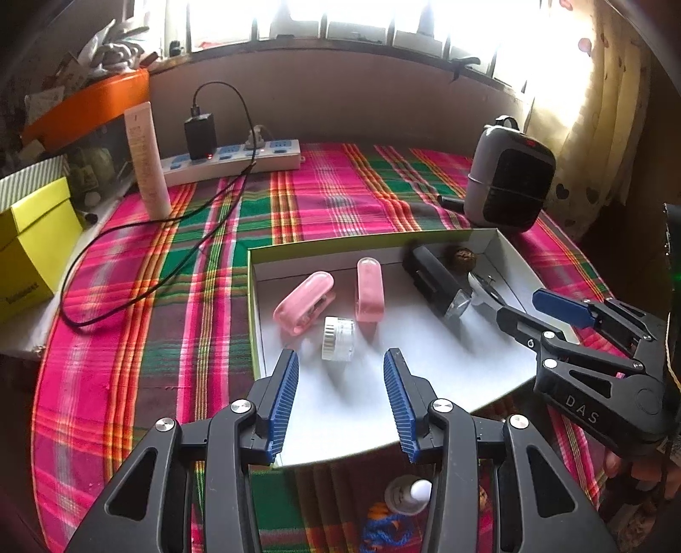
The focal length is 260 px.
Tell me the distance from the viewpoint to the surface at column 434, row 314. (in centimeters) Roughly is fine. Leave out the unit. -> 20
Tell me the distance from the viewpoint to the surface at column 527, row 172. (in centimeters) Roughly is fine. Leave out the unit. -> 23
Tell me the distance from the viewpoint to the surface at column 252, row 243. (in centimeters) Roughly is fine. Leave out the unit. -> 24
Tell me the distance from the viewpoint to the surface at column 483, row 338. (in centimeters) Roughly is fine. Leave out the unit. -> 19
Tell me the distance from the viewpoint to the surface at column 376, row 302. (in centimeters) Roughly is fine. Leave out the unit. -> 18
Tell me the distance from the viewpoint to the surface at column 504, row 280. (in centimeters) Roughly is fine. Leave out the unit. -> 23
